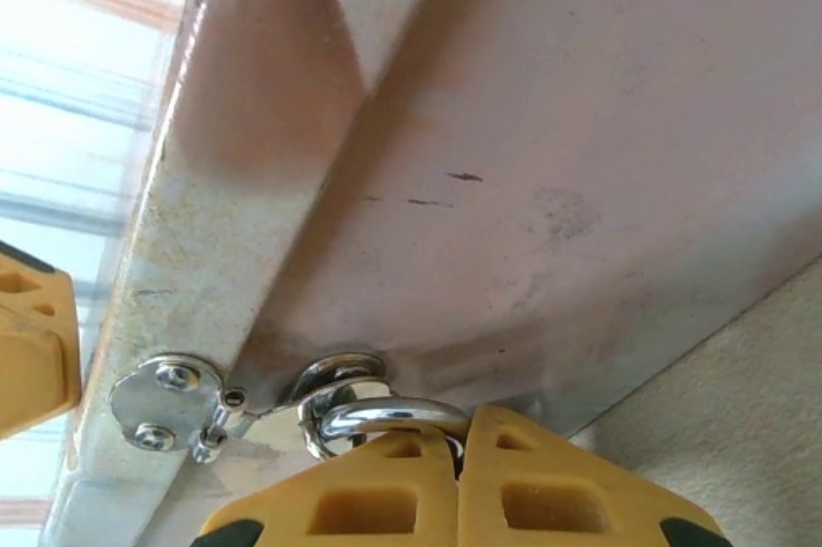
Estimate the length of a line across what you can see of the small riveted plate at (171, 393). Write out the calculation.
True span ≈ 1.2 cm
Opposite edges: (112, 389), (212, 411)
Span in pixels = √((212 - 112)² + (411 - 389)²) = 102 px
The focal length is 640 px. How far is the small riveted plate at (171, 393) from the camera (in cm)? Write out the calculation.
Depth = focal length · true span / span in pixels = 640 · 1.2 / 102 = 7.5 cm
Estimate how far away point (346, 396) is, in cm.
8.6
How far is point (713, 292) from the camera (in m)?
0.092
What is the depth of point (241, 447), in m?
0.098
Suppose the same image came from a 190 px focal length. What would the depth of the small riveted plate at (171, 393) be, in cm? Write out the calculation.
Depth = focal length · true span / span in pixels = 190 · 1.2 / 102 = 2.2 cm
